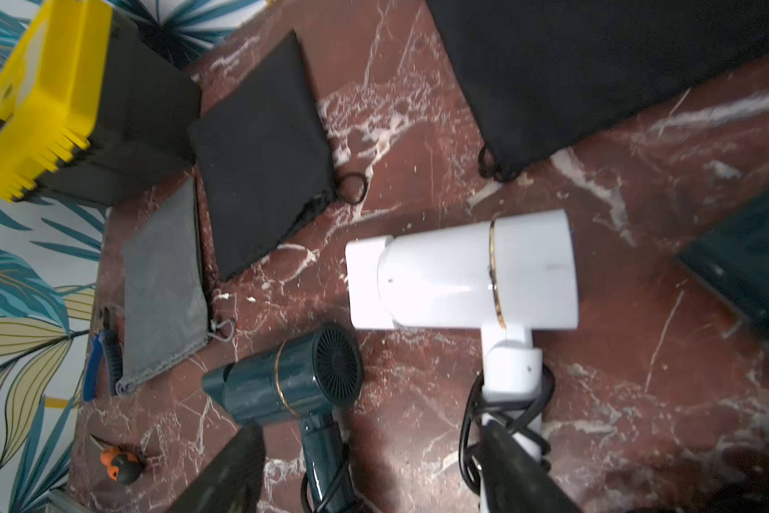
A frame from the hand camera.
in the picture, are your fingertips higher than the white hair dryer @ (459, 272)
No

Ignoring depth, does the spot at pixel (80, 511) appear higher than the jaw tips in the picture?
No

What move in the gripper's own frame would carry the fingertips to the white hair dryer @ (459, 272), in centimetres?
Right 5.4 centimeters, up 0.0 centimeters, forward 10.1 centimeters

